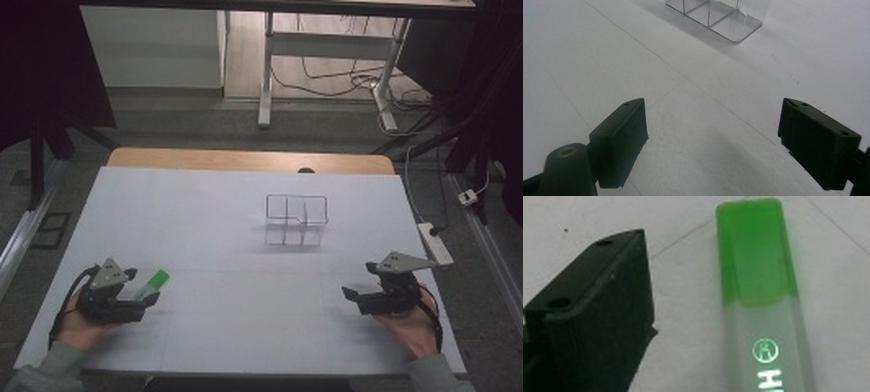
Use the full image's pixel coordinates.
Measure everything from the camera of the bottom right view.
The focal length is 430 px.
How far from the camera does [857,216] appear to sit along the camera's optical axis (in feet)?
0.516

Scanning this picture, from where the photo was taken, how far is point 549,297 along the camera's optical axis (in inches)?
3.32

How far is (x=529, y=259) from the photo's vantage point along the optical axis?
0.551 feet

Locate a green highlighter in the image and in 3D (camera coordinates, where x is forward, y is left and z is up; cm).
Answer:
(771, 359), at (12.1, -2.2, -1.9)

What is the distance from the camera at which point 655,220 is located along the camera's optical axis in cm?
16.9

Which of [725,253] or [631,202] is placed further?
[631,202]

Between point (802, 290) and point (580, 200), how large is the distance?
0.316ft

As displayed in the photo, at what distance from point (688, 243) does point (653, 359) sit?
1.82 inches

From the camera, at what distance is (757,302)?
0.429 ft

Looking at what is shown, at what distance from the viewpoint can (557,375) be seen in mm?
83

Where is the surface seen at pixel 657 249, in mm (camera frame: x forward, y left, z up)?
(162, 14, 16)

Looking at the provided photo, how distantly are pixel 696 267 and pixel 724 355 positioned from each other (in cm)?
3.6

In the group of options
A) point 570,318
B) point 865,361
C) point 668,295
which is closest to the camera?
point 570,318

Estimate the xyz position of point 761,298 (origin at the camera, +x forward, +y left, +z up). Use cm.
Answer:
(13.1, -2.0, -0.2)

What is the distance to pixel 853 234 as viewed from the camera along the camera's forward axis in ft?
0.503

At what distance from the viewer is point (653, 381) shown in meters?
0.138

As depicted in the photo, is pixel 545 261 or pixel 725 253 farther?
pixel 545 261
